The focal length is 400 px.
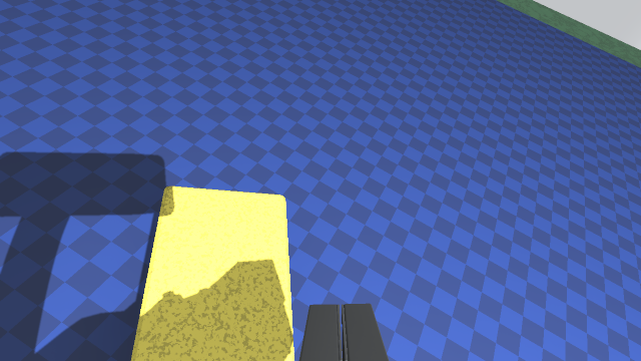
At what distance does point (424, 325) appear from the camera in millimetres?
244

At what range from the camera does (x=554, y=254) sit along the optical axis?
1.031 ft

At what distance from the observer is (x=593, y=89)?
0.540 m

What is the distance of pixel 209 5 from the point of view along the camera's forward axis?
0.425 meters

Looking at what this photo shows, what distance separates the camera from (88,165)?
0.257m

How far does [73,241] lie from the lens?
0.222m

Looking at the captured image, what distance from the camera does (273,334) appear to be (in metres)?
0.184

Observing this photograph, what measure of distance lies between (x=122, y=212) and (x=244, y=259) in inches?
3.62

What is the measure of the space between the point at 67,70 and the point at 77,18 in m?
0.077

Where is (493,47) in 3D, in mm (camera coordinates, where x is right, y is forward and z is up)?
(238, 546, 183)

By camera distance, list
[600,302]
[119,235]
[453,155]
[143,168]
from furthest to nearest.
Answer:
[453,155] → [600,302] → [143,168] → [119,235]

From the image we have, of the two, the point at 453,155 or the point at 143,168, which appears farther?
the point at 453,155

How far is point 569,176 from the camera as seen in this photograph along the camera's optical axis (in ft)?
1.278

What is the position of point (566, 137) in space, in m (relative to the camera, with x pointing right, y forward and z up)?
(0.272, 0.437, 0.047)

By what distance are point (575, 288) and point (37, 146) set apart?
1.279ft

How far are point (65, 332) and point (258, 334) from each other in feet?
0.316

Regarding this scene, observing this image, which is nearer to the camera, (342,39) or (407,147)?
(407,147)

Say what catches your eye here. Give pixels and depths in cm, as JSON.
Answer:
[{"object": "sponge", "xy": [217, 280], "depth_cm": 19.4}]
